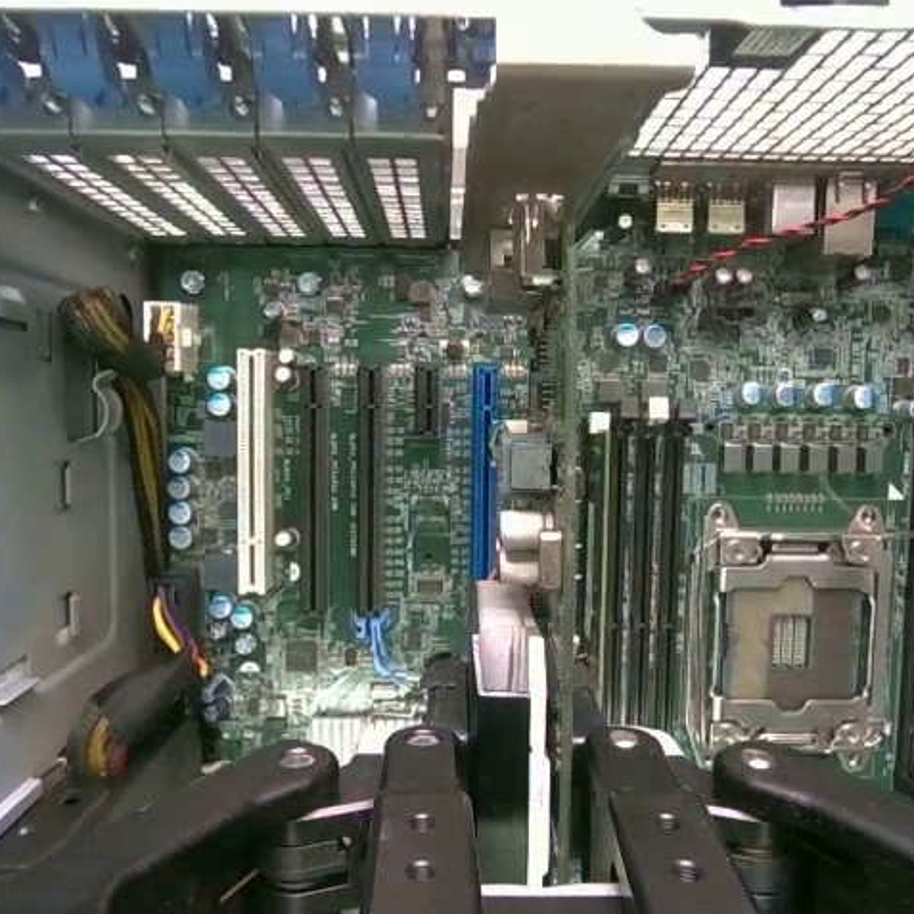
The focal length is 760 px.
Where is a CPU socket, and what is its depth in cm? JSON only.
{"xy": [796, 602], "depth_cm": 27.8}
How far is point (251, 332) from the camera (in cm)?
27.0
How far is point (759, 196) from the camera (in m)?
0.254
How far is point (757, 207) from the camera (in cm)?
25.6
